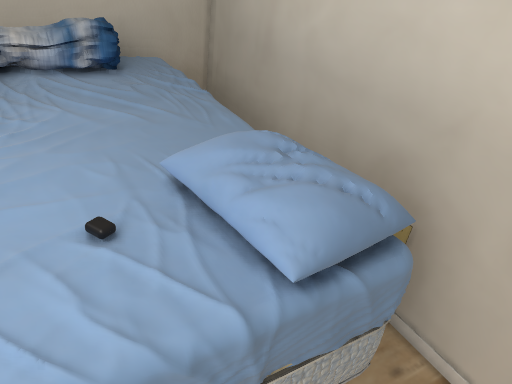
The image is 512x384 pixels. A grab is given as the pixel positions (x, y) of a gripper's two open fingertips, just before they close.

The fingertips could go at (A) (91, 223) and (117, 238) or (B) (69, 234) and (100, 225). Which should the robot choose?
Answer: A

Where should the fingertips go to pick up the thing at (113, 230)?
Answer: [[86, 238], [117, 228]]

